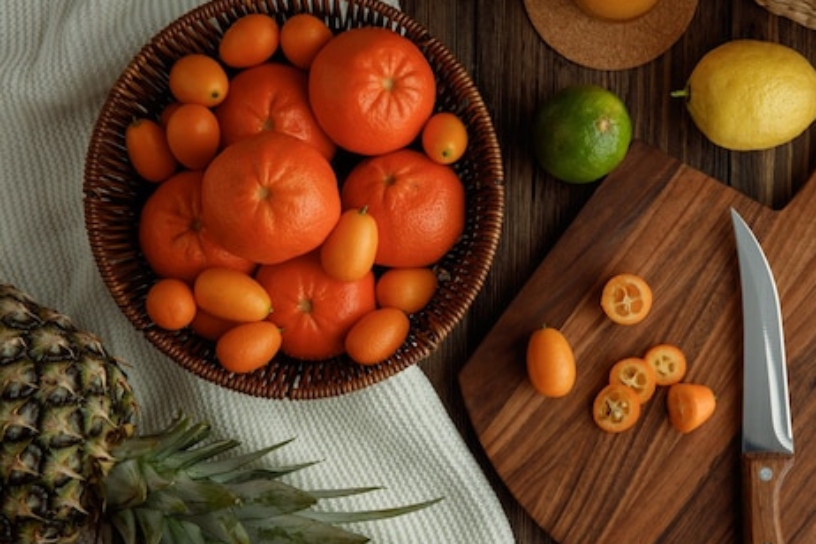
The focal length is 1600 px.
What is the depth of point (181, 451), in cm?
78.4
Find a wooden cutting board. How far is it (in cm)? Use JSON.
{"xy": [696, 309], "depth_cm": 90.2}
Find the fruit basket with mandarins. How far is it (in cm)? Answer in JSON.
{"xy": [294, 193], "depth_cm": 76.1}
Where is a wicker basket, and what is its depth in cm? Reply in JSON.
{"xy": [131, 189], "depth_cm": 82.9}
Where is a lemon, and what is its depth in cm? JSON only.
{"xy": [753, 94], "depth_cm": 86.7}
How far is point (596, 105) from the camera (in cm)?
85.6
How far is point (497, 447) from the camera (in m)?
0.896
